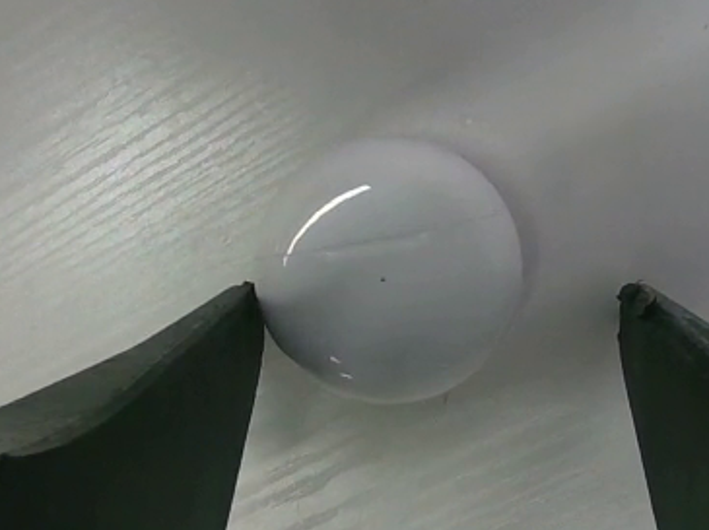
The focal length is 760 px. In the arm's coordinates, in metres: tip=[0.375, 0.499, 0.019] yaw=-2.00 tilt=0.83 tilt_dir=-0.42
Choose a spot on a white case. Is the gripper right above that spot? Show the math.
White case: at (403, 272)
Where the gripper would land: (439, 299)
Error right in the image ≈ -0.006 m
Error up in the image ≈ 0.007 m
Image right, in the arm's axes = (cos(yaw), sin(yaw)) = (cos(-2.00), sin(-2.00)) = (-0.416, -0.909)
Image up, in the arm's axes = (-sin(yaw), cos(yaw)) = (0.909, -0.416)
Move = error right × image right + error up × image up = -0.006 × (-0.416, -0.909) + 0.007 × (0.909, -0.416) = (0.009, 0.003) m
Goal = tip + move = (0.375, 0.499) + (0.009, 0.003) = (0.384, 0.502) m
Distance to move = √(0.009² + 0.003²) = 0.009 m
Lined up (within 0.02 m)? 0.009 < 0.02, so yes
